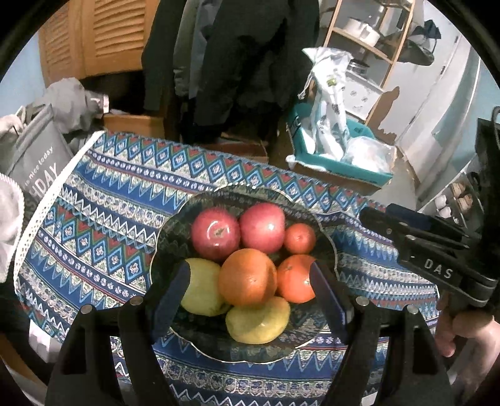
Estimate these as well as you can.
* **the teal bin near (301, 110) depth estimate:** 21.8 inches
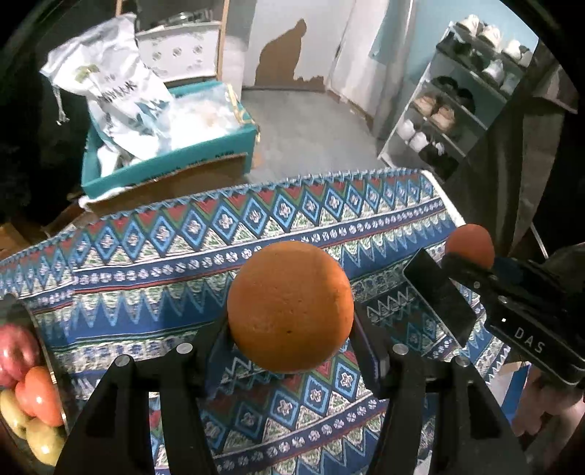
* **the large orange near (289, 299) depth estimate:** 3.3 inches
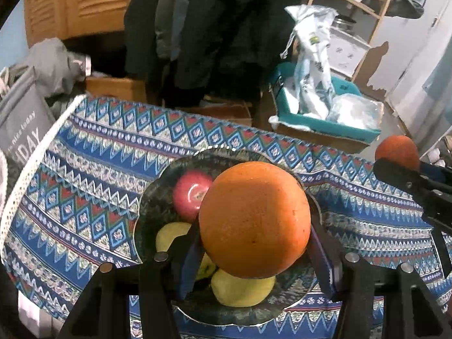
* **the dark bowl near (201, 306) depth estimate:** 7.0 inches
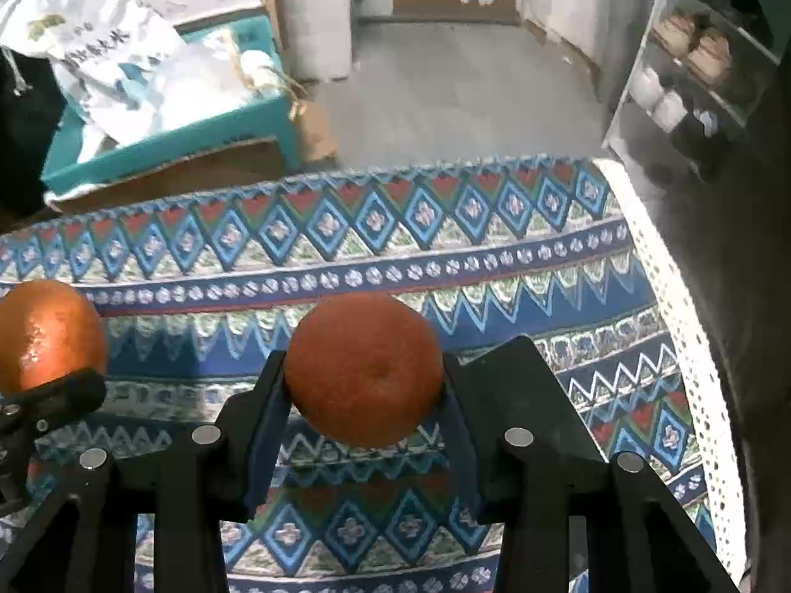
* **the large orange near (362, 365) depth estimate:** 3.6 inches
